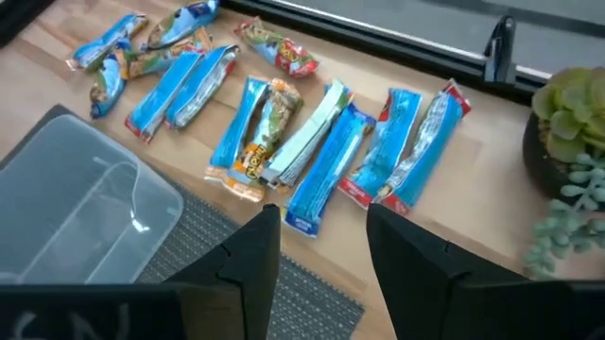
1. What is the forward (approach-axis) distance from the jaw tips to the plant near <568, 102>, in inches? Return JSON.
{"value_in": 4.3}
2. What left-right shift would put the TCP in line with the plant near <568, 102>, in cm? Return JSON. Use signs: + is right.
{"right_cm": 16.6}
